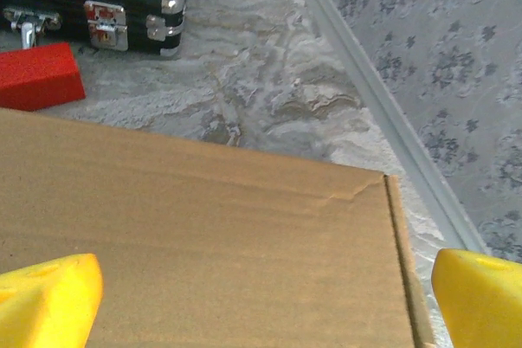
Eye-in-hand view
Input: Which of the red block @ column 27, row 80 and the tan cardboard sheet @ column 229, row 248 is closer to the fingertips of the robot arm? Return JSON.
Output: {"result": "tan cardboard sheet"}
